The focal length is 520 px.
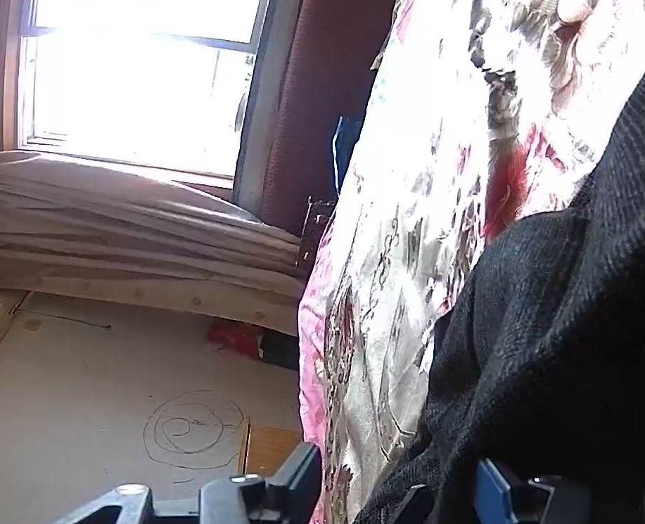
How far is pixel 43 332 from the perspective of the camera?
2.580 meters

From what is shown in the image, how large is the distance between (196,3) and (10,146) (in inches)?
50.66

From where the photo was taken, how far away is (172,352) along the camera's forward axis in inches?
105.07

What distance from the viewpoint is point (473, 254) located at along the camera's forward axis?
36.6 centimetres

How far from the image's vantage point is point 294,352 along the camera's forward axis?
268.0cm

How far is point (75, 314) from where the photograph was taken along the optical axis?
2743mm

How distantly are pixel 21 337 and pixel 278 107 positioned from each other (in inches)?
71.05

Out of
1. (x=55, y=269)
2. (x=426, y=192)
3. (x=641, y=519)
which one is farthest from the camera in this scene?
(x=55, y=269)

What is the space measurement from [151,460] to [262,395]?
68.4 centimetres

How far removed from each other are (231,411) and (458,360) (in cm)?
229.6

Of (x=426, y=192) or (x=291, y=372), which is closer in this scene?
(x=426, y=192)

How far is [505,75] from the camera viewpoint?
36.8cm

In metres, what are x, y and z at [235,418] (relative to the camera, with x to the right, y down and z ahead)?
(-0.427, 0.729, 2.399)

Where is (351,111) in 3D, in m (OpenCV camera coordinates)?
(0.107, -0.627, 2.122)

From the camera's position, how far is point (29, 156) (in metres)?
2.429

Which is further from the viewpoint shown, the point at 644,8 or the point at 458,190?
the point at 458,190

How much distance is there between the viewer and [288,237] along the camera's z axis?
240.5cm

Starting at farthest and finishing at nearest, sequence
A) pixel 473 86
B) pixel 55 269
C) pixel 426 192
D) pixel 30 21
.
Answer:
1. pixel 55 269
2. pixel 30 21
3. pixel 426 192
4. pixel 473 86

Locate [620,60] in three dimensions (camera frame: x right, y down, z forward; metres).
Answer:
(0.144, -0.107, 0.220)

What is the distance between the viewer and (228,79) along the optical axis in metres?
2.446

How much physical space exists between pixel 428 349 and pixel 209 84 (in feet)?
7.639

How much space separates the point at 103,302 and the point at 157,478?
1.227m

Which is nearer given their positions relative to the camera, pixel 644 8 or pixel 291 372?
pixel 644 8
